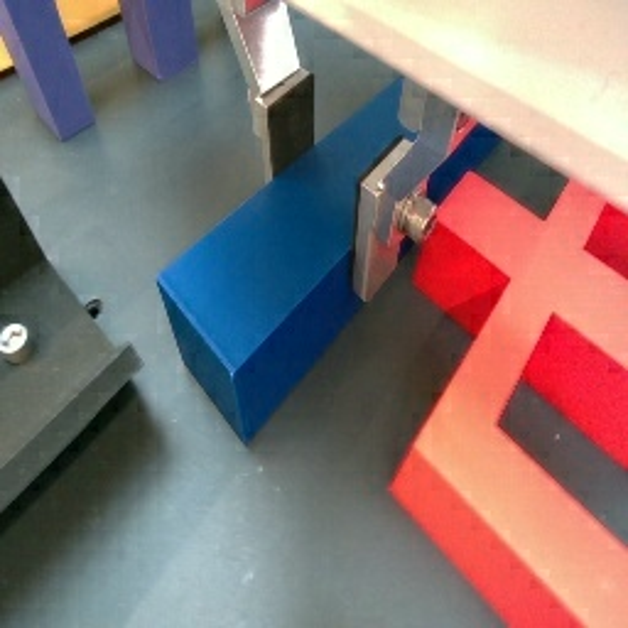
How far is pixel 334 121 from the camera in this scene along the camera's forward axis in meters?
0.221

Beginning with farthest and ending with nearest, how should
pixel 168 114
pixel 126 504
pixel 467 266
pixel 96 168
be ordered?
pixel 168 114, pixel 96 168, pixel 467 266, pixel 126 504

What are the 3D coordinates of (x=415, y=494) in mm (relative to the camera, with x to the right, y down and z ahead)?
(33, 42, 117)

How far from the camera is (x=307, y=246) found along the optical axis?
12.5 centimetres

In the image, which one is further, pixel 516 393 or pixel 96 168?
pixel 96 168

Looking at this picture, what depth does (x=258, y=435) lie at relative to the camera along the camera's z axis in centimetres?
13.5

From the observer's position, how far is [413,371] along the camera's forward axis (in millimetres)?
149

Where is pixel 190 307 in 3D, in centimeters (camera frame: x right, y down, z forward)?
(-3.5, -0.1, 11.5)

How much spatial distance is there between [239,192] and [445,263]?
10.1 cm

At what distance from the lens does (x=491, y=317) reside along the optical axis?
4.93 inches

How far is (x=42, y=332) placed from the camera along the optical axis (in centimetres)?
14.2

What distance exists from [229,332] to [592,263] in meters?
0.131

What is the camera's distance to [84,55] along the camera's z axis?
0.791 ft

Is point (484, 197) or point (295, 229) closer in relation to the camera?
point (295, 229)

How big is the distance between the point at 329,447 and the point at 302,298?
0.141 ft

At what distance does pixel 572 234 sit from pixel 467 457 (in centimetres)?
8.8

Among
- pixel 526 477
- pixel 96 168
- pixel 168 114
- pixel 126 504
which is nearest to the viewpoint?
pixel 526 477

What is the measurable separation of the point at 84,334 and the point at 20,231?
4.0cm

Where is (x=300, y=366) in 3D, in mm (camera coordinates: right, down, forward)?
(-2, 14, 139)

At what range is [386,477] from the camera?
0.130 metres

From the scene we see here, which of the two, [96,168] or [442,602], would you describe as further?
[96,168]

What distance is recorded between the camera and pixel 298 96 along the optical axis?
0.444 feet

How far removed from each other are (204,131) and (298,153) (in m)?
0.086
